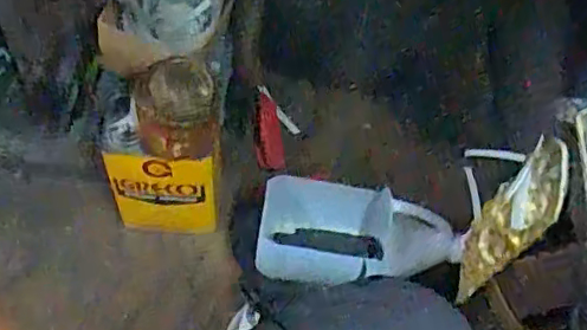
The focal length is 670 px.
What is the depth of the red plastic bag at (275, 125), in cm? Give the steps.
Edge pixels: (266, 87), (266, 170)
Physical span ≈ 11.6 cm
Apparent span = 170 - 87 = 83 px
Depth = focal length · physical span / apparent span = 670 · 11.6 / 83 = 93.6 cm
